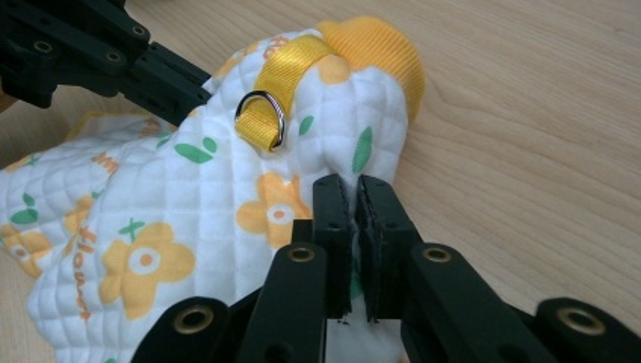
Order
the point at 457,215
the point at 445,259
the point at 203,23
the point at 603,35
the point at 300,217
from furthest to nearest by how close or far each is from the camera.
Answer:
the point at 203,23 > the point at 603,35 > the point at 457,215 > the point at 300,217 > the point at 445,259

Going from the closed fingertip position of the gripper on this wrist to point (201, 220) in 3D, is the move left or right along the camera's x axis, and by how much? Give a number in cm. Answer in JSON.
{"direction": "left", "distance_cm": 4.1}

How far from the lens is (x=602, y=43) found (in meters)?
0.172

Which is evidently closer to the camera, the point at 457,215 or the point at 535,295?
the point at 535,295

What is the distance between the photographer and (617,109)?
15.0cm

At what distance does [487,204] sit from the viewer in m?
0.137

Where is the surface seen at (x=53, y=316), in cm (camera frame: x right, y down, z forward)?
(-7.5, 3.8, 9.1)

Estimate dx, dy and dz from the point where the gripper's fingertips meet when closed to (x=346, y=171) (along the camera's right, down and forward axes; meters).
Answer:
(-0.001, -0.009, -0.020)

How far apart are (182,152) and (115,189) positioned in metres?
0.020

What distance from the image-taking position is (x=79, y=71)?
130mm

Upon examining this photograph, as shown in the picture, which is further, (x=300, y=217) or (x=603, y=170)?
(x=603, y=170)

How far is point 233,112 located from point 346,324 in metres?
0.072

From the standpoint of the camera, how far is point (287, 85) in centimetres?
9.4

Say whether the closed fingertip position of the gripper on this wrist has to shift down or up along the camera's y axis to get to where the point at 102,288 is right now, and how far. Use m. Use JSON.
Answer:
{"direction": "down", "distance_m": 0.021}

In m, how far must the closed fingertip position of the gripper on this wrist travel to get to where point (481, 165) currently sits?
0.074

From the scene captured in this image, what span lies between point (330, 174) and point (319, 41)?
41mm

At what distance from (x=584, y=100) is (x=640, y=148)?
0.032m

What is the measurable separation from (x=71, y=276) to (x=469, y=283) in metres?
0.100

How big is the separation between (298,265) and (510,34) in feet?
0.642

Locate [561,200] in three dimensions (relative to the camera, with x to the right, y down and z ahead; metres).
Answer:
(0.098, 0.008, 0.133)

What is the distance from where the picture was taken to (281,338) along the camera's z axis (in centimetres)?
4.7

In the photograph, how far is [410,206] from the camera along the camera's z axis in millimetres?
142

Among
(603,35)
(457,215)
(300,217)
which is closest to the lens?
(300,217)

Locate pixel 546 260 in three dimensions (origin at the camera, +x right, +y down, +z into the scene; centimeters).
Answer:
(8.5, 3.0, 12.2)

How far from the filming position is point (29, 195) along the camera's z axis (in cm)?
11.2

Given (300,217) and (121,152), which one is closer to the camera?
(300,217)

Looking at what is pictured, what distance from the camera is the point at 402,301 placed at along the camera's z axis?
75 millimetres
